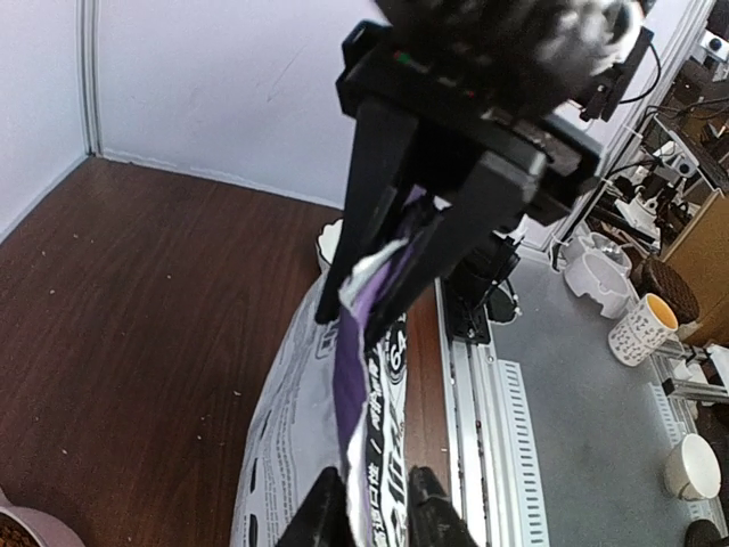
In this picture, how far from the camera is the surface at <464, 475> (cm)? 39.9 centimetres
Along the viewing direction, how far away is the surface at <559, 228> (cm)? 75.3 centimetres
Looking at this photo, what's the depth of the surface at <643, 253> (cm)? 113.4 centimetres
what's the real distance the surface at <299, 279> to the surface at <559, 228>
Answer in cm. 56.0 centimetres
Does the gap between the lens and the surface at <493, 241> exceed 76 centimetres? no
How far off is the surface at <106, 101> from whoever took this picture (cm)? 57.2 centimetres
